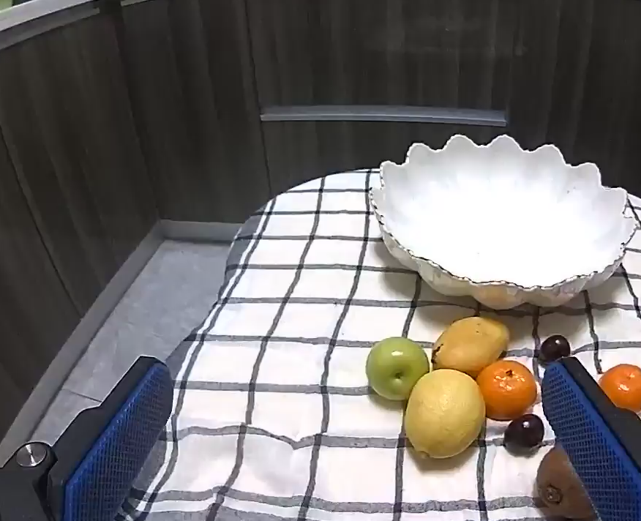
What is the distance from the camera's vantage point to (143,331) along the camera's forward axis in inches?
43.53

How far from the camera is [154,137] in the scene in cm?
116.1

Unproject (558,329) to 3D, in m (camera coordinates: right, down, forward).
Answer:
(0.218, 0.067, 0.371)

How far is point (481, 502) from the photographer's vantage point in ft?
0.84

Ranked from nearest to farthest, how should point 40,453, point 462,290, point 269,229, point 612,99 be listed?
point 40,453
point 462,290
point 269,229
point 612,99

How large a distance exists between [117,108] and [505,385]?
113.4cm

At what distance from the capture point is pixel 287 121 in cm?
105.8

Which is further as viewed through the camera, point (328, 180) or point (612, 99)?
point (612, 99)

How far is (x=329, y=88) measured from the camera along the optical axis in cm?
98.9

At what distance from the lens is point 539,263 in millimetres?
438

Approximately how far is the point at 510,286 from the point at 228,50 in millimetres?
903

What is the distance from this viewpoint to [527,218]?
505mm

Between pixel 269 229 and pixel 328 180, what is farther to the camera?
pixel 328 180

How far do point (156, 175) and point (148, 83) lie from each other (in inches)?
11.04

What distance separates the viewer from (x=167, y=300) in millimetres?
1191

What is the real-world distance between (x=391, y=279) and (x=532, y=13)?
0.73m

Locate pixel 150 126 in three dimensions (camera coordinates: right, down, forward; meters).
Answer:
(-0.476, -0.360, 1.143)

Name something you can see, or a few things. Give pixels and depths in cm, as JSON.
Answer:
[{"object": "empty white scalloped bowl", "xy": [500, 217], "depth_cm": 51.1}, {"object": "brown kiwi", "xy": [562, 485], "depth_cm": 22.0}, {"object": "lemon", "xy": [445, 413], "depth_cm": 27.0}, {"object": "green apple", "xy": [397, 366], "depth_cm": 31.7}, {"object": "mango", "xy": [470, 344], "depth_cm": 33.2}]
